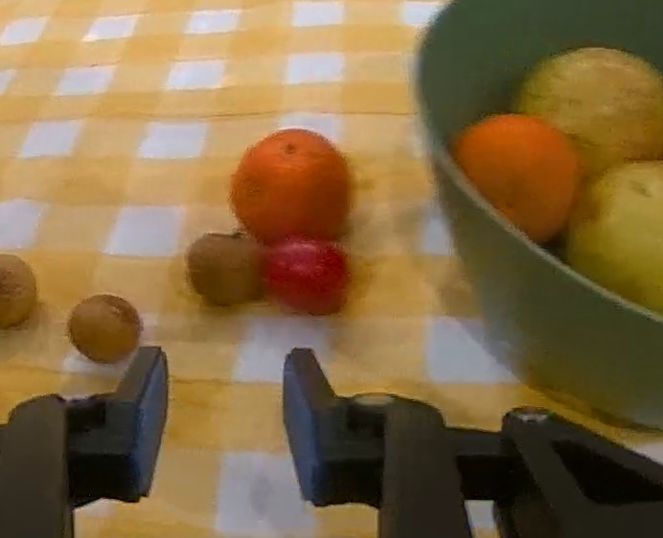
Please identify which of the spot at 438,325 and the spot at 27,470 is nearest the camera. Reply in plain English.
Between the spot at 438,325 and the spot at 27,470, the one closer to the camera is the spot at 27,470.
Please identify which of the spot at 285,233 and the spot at 342,512 is nearest the camera. Reply in plain English.
Between the spot at 285,233 and the spot at 342,512, the one closer to the camera is the spot at 342,512.
Please identify which of the spot at 468,264 and the spot at 344,290 is nearest the camera. Reply in plain English.
Between the spot at 468,264 and the spot at 344,290, the one closer to the camera is the spot at 468,264.
How far does the camera sit from the spot at 539,392? Report lengths in inches. No need to be exact. Reply in plain English.
The spot at 539,392 is at a depth of 9 inches.
Now find how far the spot at 438,325 is from the spot at 342,512. Report lengths in inches. No need to be exact. Reply in plain English.
The distance of the spot at 342,512 from the spot at 438,325 is about 3 inches.
how far is the spot at 27,470 from the spot at 344,290 in real life
Report lengths in inches. No need to be exact. Reply in plain English.
The real-world distance between the spot at 344,290 and the spot at 27,470 is approximately 7 inches.
